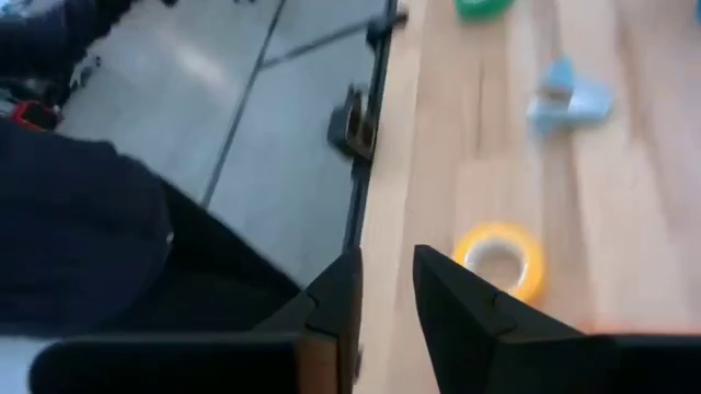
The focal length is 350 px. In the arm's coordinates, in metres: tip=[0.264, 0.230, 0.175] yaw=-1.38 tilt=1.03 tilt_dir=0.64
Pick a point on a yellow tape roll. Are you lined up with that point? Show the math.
Yellow tape roll: pixel (490, 235)
Where the gripper would land if lowered vertically: (521, 336)
Gap right in the picture ≈ -0.003 m
Gap up in the picture ≈ 0.066 m
Picture right, in the arm's axes = (cos(yaw), sin(yaw)) = (cos(-1.38), sin(-1.38)) = (0.190, -0.982)
Picture up, in the arm's axes = (-sin(yaw), cos(yaw)) = (0.982, 0.190)
Move = gap right × picture right + gap up × picture up = -0.003 × (0.190, -0.982) + 0.066 × (0.982, 0.190) = (0.064, 0.015) m
New position = tip + move = (0.264, 0.230) + (0.064, 0.015) = (0.328, 0.245) m
Length of the move = √(0.064² + 0.015²) = 0.066 m
Lined up (within 0.02 m)? 0.066 ≥ 0.02, so no
